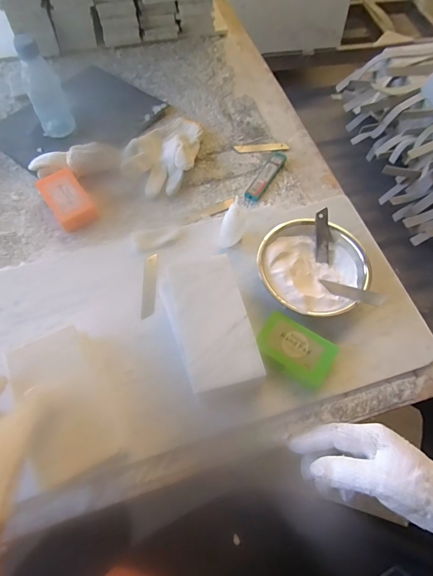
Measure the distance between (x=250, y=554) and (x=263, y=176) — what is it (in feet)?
1.899

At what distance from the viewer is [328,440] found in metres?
0.354

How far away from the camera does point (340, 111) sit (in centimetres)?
184.5

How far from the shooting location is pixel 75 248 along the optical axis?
54.0 cm

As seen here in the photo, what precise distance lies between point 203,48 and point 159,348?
0.702 m

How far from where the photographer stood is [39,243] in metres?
0.549

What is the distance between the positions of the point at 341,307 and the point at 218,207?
258 mm

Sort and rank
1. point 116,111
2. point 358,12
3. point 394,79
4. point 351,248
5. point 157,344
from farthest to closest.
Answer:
1. point 358,12
2. point 394,79
3. point 116,111
4. point 351,248
5. point 157,344

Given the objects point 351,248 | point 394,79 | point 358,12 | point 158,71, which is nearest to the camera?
point 351,248

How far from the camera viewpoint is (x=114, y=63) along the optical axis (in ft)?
2.440

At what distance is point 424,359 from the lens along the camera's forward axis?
0.477 m

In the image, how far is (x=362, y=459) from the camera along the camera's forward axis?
1.101ft

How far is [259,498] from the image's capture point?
514 millimetres

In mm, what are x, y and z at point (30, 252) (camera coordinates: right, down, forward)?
(-285, -55, 541)

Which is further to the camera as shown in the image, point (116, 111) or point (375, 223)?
point (375, 223)

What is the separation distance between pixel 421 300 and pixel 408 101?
2.915ft

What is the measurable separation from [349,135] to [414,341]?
1.572 m

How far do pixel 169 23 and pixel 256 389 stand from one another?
791mm

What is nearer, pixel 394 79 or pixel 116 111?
pixel 116 111

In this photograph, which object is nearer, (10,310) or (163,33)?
(10,310)

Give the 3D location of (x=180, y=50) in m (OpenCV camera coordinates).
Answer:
(-0.080, -0.531, 0.784)

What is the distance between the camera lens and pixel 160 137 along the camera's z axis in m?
0.627

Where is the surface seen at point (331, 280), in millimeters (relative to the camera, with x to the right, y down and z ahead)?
(162, -11, 497)
